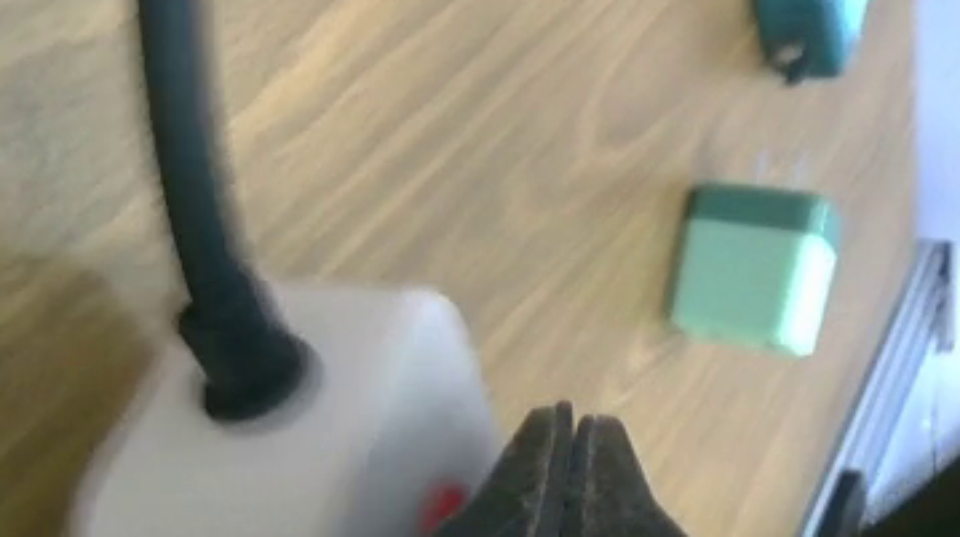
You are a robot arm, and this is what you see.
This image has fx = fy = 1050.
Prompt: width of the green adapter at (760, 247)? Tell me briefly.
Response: That'd be about 45 mm.

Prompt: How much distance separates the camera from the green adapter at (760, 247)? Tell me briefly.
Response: It's roughly 300 mm from the lens.

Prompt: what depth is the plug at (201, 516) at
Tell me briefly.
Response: It's 105 mm away.

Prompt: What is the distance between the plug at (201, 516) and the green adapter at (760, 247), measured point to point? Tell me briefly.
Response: About 215 mm.

